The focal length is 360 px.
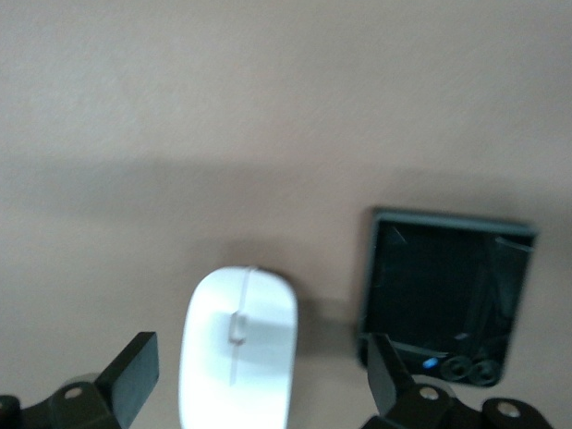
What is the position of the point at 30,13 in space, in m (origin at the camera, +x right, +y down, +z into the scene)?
(-0.130, -0.103, 0.183)

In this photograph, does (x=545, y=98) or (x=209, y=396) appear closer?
(x=545, y=98)

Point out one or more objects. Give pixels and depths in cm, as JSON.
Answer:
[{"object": "phone", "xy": [442, 293], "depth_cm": 16.6}, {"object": "mouse", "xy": [237, 350], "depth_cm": 17.4}]

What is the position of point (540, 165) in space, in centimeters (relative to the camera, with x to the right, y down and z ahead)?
(11.7, -2.3, 16.4)

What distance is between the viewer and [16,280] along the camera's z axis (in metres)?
0.210

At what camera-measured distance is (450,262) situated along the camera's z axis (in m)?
0.163

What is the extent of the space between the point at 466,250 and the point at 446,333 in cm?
4.1

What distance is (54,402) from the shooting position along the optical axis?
10.0cm

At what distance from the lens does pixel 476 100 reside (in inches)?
6.41

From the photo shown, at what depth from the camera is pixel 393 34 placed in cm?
16.3

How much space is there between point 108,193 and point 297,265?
109mm

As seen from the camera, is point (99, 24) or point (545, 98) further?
point (99, 24)

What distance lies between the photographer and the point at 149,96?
0.182 metres

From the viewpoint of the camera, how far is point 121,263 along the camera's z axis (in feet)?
0.655

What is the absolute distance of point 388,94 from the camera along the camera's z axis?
0.549ft

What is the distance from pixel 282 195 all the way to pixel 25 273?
160mm
